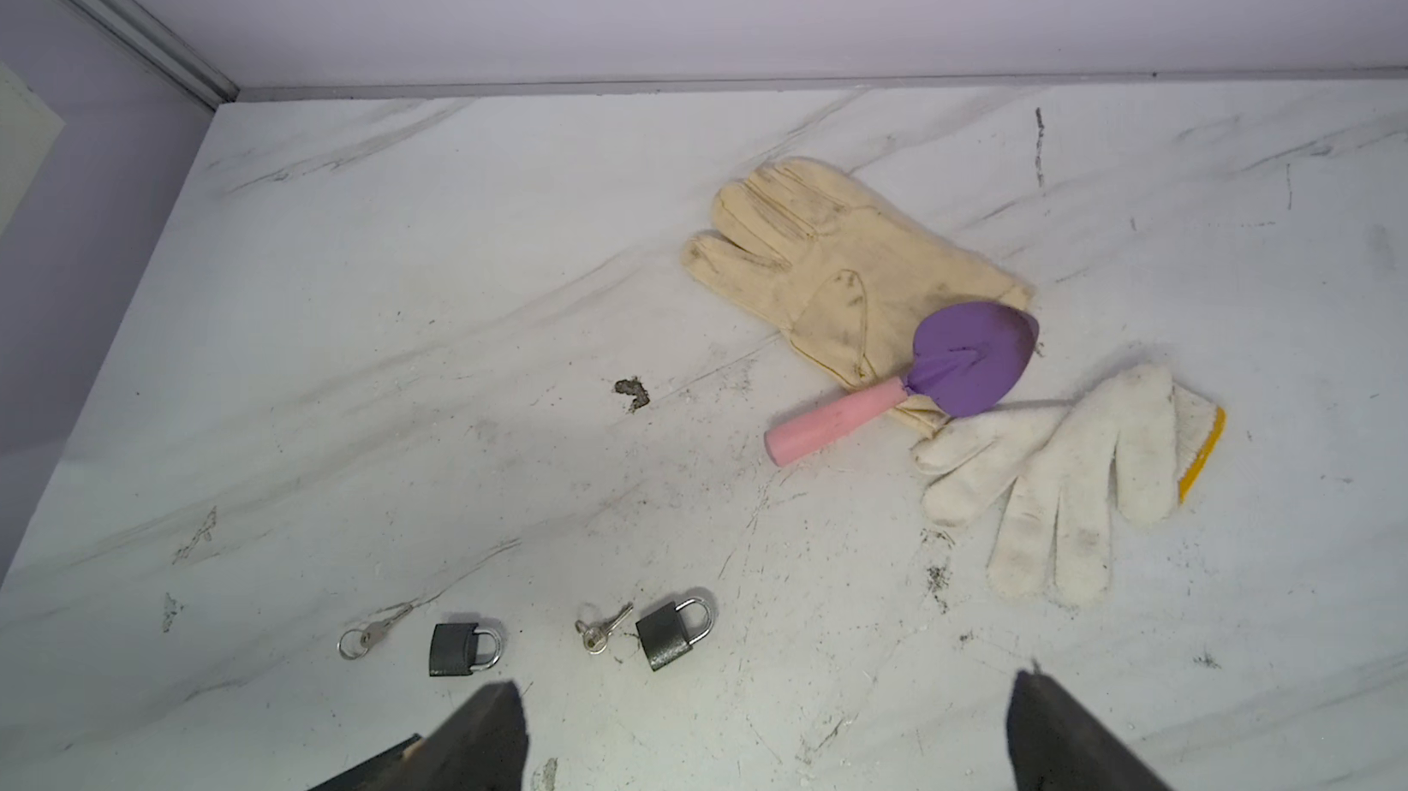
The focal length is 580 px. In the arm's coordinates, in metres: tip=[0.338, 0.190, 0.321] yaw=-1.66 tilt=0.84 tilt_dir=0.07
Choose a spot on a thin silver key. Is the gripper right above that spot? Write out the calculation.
Thin silver key: at (594, 635)
Spot straight below the gripper: (837, 635)
Offset right in the picture ≈ -0.164 m
Offset up in the picture ≈ 0.001 m
Picture right, in the arm's axes = (cos(yaw), sin(yaw)) = (cos(-1.66), sin(-1.66)) = (-0.089, -0.996)
Picture up, in the arm's axes = (-sin(yaw), cos(yaw)) = (0.996, -0.089)
Move = offset right * picture right + offset up * picture up = -0.164 * (-0.089, -0.996) + 0.001 * (0.996, -0.089) = (0.016, 0.163) m
Goal = tip + move = (0.338, 0.190) + (0.016, 0.163) = (0.354, 0.353) m
Length of the move = sqrt(0.016^2 + 0.163^2) = 0.164 m
Lined up (within 0.02 m)? 0.164 >= 0.02, so no
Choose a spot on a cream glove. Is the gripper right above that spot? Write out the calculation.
Cream glove: at (817, 257)
Spot straight below the gripper: (837, 635)
Offset right in the picture ≈ 0.000 m
Offset up in the picture ≈ 0.257 m
Picture right, in the arm's axes = (cos(yaw), sin(yaw)) = (cos(-1.66), sin(-1.66)) = (-0.089, -0.996)
Picture up, in the arm's axes = (-sin(yaw), cos(yaw)) = (0.996, -0.089)
Move = offset right * picture right + offset up * picture up = 0.000 * (-0.089, -0.996) + 0.257 * (0.996, -0.089) = (0.256, -0.023) m
Goal = tip + move = (0.338, 0.190) + (0.256, -0.023) = (0.594, 0.167) m
Length of the move = sqrt(0.256^2 + (-0.023)^2) = 0.257 m
Lined up (within 0.02 m)? 0.257 >= 0.02, so no
